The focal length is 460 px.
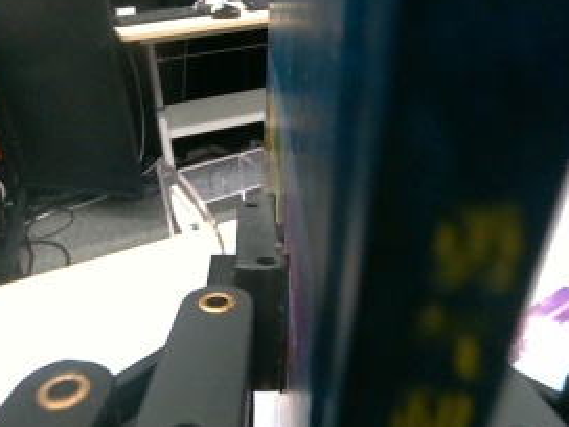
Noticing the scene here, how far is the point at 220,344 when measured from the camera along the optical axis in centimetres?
6.8

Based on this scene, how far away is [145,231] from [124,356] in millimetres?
1440

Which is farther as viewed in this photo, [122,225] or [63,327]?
[122,225]

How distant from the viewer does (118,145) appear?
1.675 meters

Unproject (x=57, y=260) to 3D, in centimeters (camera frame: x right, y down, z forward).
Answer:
(-83.4, 17.3, 161.0)

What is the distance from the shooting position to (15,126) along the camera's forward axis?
1.751 m

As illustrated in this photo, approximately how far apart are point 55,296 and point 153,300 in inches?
4.35

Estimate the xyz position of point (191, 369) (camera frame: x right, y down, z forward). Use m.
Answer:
(-0.013, 0.022, 0.063)

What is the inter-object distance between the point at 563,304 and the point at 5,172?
196.7cm

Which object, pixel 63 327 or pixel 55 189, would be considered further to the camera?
pixel 55 189

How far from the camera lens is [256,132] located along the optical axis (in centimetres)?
239.6

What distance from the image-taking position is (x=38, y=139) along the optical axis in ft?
5.763

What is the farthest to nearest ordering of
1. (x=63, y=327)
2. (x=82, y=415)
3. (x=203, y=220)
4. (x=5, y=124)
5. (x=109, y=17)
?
(x=5, y=124) > (x=109, y=17) > (x=63, y=327) > (x=203, y=220) > (x=82, y=415)

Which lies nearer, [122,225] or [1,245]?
[1,245]

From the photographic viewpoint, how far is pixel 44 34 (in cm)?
150.5

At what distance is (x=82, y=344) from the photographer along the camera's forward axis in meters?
0.397

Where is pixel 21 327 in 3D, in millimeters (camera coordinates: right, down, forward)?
(-253, 110, 420)

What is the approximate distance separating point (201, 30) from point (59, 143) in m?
0.783

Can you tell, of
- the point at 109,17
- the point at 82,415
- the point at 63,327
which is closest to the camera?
the point at 82,415

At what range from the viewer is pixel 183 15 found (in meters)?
1.536

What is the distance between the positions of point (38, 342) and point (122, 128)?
53.24 inches

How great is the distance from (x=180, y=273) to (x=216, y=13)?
49.85 inches

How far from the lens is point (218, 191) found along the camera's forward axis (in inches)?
16.72
